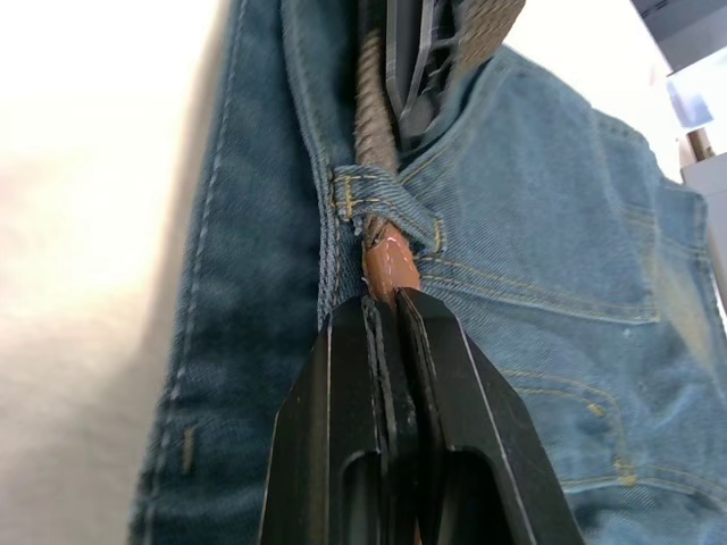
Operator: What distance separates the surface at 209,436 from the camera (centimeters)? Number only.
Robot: 8.7
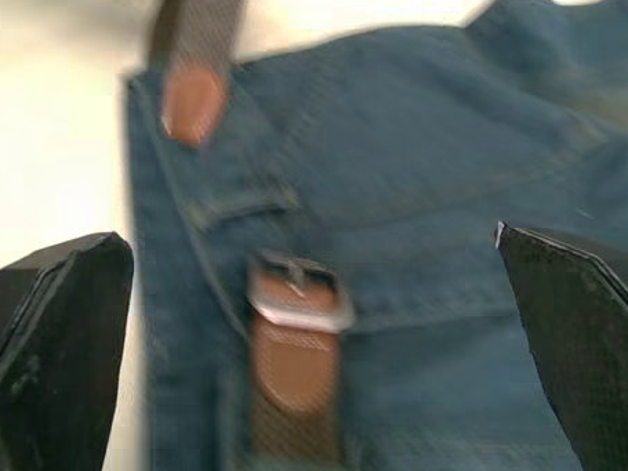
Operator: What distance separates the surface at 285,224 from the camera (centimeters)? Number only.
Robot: 25.1
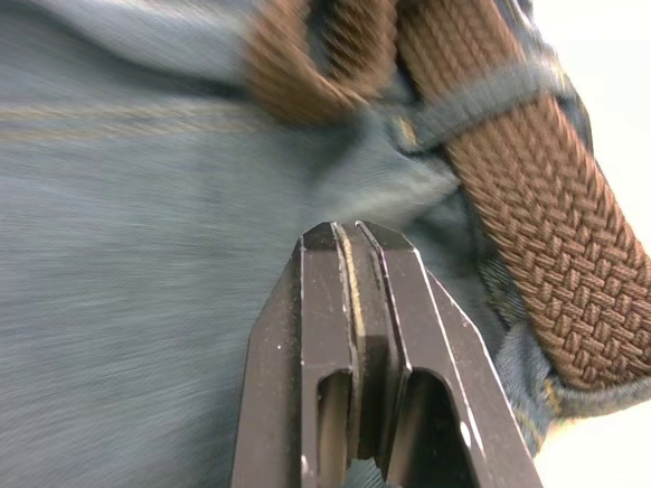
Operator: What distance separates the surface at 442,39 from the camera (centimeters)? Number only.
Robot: 13.6
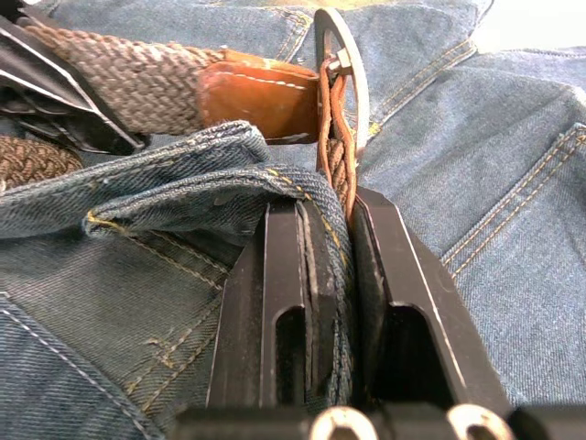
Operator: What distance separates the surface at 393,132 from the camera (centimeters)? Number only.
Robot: 18.9
